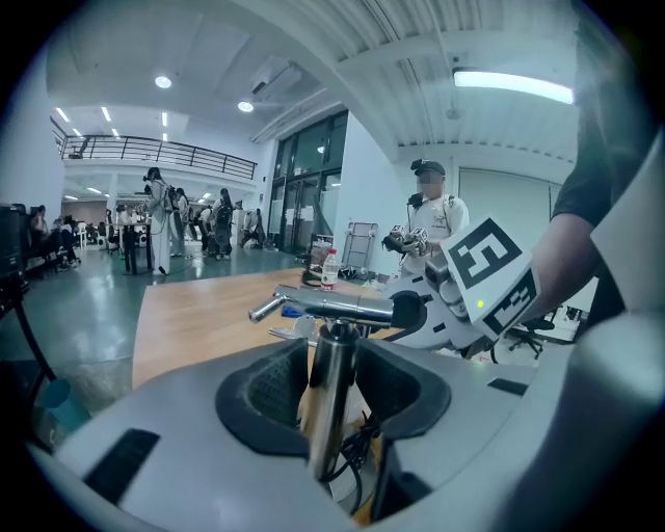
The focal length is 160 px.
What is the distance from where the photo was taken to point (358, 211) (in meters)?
3.086

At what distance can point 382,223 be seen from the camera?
2.848 metres

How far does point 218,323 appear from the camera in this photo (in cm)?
39.2

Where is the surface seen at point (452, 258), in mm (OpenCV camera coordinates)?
(111, -6, 126)

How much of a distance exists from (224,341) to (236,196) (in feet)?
20.605

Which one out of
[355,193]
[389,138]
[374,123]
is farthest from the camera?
[355,193]

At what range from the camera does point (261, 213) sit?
504.2cm

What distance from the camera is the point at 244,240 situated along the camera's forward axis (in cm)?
488.0

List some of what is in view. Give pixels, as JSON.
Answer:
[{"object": "chrome bar", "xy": [334, 307]}]

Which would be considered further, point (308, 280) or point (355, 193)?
point (355, 193)

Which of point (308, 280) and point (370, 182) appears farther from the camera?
point (370, 182)

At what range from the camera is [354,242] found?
316.2 cm

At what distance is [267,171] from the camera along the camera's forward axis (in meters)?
4.657

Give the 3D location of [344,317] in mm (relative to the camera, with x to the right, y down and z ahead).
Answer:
(7, 34, 96)

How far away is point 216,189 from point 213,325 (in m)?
5.896

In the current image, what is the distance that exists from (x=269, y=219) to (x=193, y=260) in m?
3.024

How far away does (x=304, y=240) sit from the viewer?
425.0 cm
